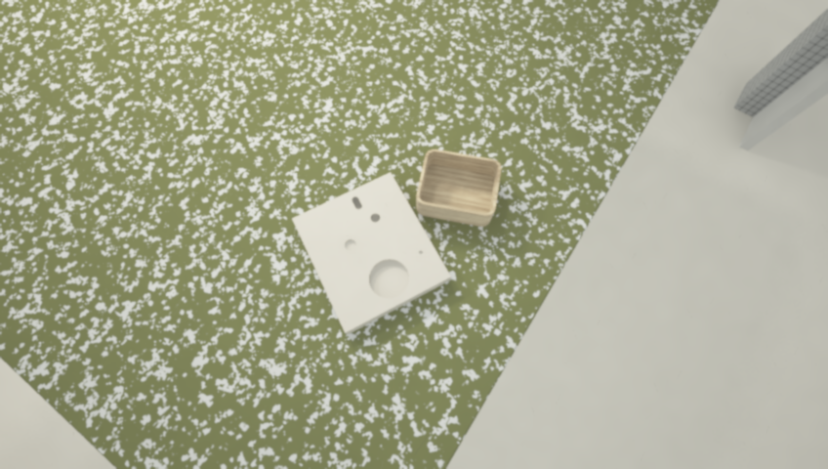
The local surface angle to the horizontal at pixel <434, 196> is 0 deg.
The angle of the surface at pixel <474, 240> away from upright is 90 deg.
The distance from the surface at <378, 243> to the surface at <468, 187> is 6 in.
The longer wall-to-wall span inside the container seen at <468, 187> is 4 in.
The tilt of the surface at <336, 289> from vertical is 90 deg.
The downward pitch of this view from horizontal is 70 deg.
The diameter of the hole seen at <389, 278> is 2 in.
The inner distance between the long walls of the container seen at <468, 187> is 3 in.
